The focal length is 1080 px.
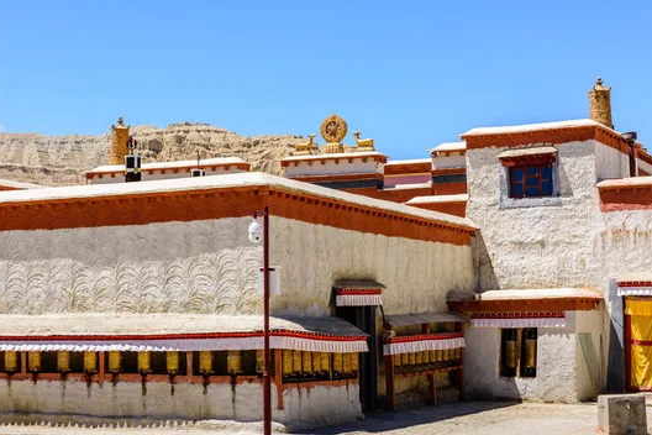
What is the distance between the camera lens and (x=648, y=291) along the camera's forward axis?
26.3m

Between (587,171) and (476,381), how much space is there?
6182 millimetres

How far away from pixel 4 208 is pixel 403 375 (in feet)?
31.0

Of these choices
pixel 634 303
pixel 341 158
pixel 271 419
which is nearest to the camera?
pixel 271 419

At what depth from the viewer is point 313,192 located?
2150 centimetres

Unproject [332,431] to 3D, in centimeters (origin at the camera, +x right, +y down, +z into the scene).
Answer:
(12, 390, 1966)

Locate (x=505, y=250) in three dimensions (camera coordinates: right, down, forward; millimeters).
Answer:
(4880, 889, 29231)

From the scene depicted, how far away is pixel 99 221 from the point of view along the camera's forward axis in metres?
21.7

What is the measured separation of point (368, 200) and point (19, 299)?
25.6 feet

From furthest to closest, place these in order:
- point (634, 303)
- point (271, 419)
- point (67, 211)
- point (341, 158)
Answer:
point (341, 158) → point (634, 303) → point (67, 211) → point (271, 419)

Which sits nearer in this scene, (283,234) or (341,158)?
(283,234)

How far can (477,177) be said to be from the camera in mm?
29488

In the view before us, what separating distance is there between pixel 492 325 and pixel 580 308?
229 cm

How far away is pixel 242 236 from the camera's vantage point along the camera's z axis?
20260 millimetres

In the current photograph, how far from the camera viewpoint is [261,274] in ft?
61.2

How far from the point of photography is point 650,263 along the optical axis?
88.7 feet

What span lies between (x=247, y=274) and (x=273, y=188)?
5.53 ft

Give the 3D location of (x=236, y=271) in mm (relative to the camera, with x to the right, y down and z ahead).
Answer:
(-1680, 1008, 20267)

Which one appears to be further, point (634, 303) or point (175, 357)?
point (634, 303)

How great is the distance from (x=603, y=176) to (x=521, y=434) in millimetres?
10817

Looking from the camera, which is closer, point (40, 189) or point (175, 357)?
point (175, 357)

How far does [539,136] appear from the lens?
1124 inches

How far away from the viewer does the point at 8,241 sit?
22779mm
